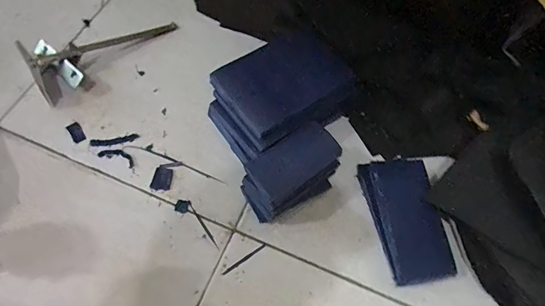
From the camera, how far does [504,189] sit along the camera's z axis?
53.1 centimetres

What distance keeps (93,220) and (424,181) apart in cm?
48.3

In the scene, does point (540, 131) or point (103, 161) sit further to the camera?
point (103, 161)

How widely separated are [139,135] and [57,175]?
12.9cm

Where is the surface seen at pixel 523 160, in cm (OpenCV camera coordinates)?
(33.5, 1.0, 52.0)

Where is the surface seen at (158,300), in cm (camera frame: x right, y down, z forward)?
(-15.0, 19.4, 51.1)

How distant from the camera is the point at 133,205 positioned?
56.1 cm

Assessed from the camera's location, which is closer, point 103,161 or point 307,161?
point 307,161

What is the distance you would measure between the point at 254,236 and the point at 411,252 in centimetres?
22.5

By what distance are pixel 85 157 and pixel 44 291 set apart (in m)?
0.19

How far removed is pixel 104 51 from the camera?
0.64 m

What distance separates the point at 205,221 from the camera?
1.838 feet

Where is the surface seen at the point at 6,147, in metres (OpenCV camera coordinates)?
(-0.376, -0.008, 0.551)

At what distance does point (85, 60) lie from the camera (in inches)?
24.93

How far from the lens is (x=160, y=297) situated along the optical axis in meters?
0.51

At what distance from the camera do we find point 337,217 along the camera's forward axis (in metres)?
0.58

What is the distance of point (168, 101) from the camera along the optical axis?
0.64 meters

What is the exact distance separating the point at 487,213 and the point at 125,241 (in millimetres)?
506

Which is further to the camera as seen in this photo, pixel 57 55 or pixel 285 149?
pixel 57 55

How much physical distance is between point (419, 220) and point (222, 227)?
0.934ft

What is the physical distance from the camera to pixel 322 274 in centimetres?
54.3
